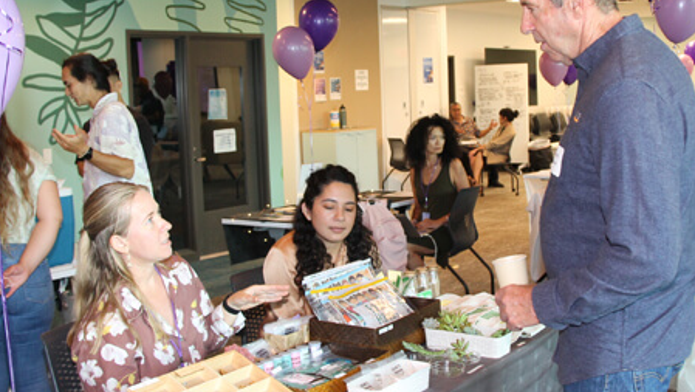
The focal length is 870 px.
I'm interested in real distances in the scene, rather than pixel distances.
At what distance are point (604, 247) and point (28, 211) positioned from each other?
2397 millimetres

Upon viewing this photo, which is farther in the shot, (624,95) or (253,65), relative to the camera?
(253,65)

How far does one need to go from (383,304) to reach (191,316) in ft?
1.86

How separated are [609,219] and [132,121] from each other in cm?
339

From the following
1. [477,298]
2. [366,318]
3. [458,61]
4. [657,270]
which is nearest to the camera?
[657,270]

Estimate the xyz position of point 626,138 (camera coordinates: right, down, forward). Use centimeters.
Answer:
(50, -10, 152)

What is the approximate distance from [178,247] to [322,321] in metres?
6.43

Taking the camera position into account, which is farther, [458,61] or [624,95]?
[458,61]

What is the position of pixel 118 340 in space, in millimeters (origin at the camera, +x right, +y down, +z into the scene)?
(-612, 386, 2349)

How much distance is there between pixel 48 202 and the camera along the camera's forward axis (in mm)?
3319

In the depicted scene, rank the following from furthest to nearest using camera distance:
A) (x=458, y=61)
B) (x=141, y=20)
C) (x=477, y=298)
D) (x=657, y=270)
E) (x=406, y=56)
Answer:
(x=458, y=61)
(x=406, y=56)
(x=141, y=20)
(x=477, y=298)
(x=657, y=270)

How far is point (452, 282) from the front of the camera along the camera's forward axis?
687 centimetres

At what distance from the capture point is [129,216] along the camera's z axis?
96.2 inches

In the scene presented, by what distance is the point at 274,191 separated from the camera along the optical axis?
938 cm

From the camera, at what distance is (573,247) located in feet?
5.59

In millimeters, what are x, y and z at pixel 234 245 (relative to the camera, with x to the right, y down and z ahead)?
(-757, 333, 5856)

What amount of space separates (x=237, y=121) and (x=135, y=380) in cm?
689

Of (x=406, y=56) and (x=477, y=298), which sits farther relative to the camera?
(x=406, y=56)

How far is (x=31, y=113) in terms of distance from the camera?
23.2ft

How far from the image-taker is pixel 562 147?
168cm

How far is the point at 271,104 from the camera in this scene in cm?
926

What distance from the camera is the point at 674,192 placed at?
60.0 inches

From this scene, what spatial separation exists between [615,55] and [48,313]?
8.21ft
